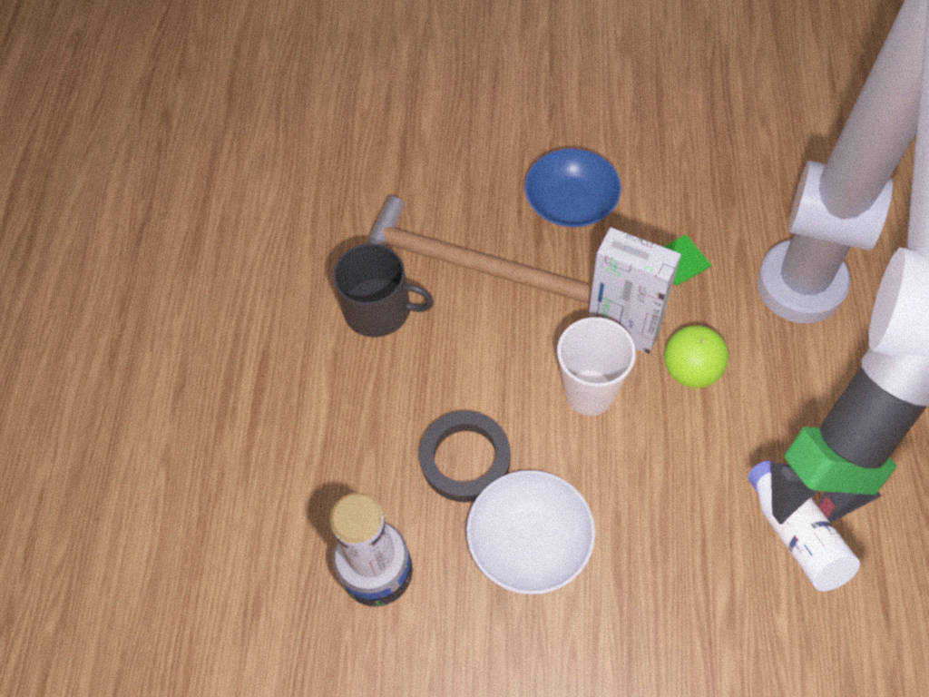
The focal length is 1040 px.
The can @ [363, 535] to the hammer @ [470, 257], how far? Just about 0.49 m.
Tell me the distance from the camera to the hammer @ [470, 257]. The depth is 1.39 m.
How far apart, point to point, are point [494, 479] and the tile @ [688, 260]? About 0.41 m.
